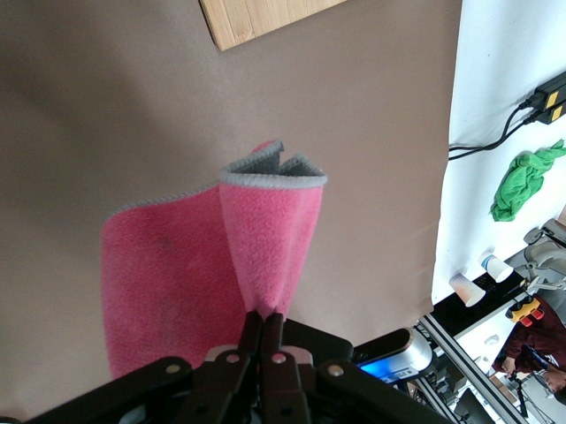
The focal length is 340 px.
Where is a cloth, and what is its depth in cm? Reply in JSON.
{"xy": [201, 258], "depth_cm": 19.3}
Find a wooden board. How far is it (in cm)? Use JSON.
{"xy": [236, 21], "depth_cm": 36.0}
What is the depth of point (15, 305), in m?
0.46
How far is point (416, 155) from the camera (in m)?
0.64
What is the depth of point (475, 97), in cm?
61.2
